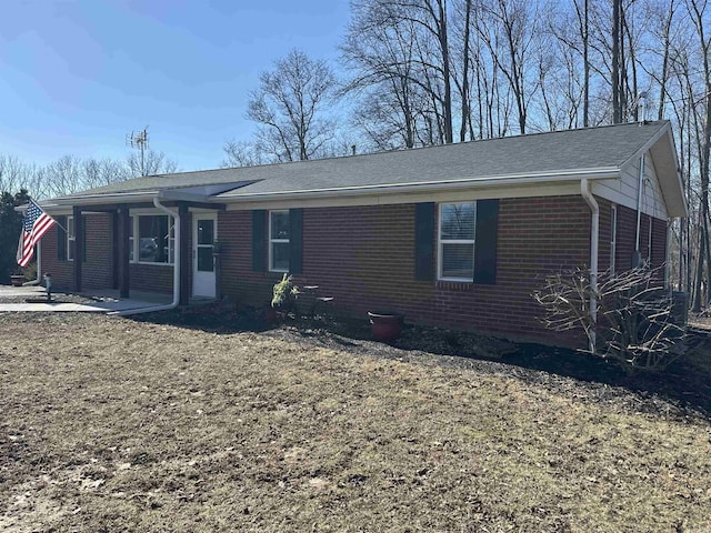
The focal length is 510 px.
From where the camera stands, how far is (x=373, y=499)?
315 cm

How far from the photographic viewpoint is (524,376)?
6.12m

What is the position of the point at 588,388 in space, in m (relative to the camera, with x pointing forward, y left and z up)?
(5.74, -2.64, -1.38)

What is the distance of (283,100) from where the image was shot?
32875 mm

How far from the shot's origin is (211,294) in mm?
12305

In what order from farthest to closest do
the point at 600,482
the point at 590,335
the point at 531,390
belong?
the point at 590,335 → the point at 531,390 → the point at 600,482

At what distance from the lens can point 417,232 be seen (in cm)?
887

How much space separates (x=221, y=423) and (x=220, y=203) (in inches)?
313

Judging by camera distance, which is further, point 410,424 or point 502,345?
point 502,345

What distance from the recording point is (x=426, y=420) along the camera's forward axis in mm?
4586

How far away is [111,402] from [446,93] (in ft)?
73.3

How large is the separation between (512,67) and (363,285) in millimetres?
18788

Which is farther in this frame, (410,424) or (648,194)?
(648,194)

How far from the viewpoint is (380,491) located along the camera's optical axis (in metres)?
3.25

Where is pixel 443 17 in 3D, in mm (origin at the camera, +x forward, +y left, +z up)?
(24234, -4223, 11925)

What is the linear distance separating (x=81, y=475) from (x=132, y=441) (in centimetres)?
59

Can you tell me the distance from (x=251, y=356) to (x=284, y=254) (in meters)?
4.31

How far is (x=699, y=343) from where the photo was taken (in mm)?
8930

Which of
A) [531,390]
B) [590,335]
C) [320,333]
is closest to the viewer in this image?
[531,390]

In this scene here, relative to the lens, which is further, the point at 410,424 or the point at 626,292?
the point at 626,292

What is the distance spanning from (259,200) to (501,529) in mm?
8978

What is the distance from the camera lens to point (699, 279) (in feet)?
63.2

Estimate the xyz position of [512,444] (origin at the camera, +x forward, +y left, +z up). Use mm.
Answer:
(4082, -1266, -1436)
